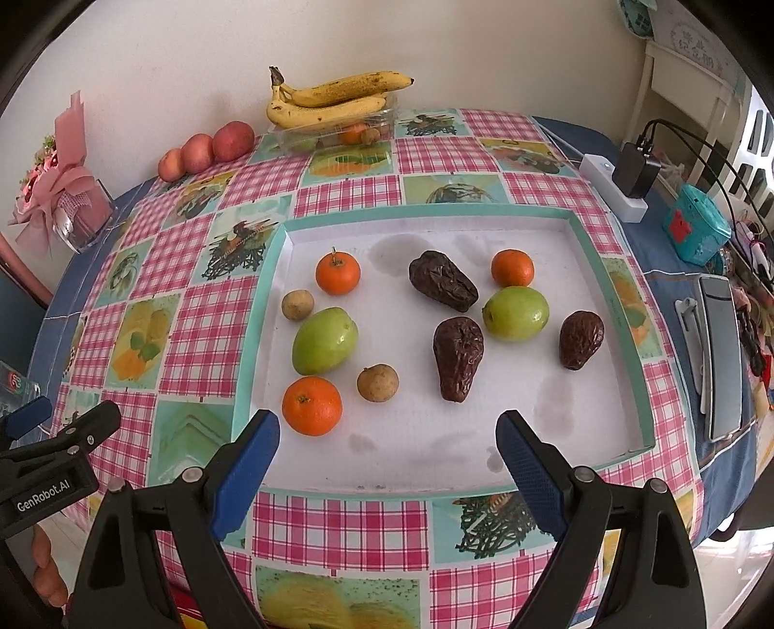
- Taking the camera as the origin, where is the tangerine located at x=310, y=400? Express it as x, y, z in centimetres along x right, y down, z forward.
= -4.6, 4.1, 17.4
